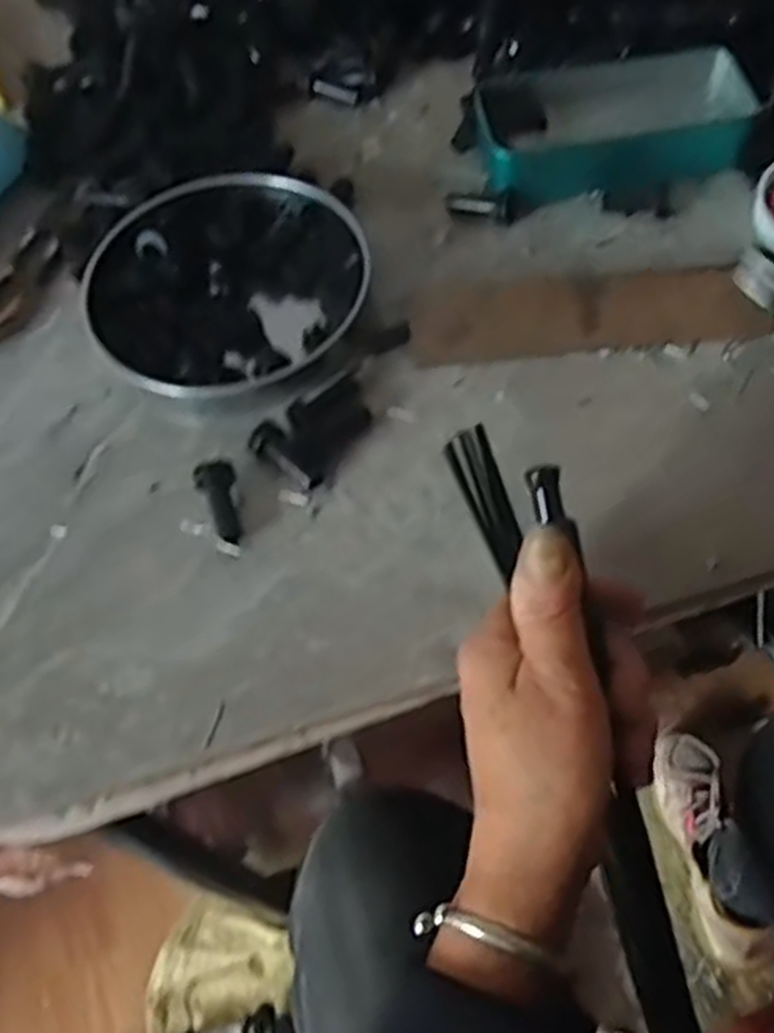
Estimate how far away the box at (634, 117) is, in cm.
50.5
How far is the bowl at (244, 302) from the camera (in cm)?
45.4
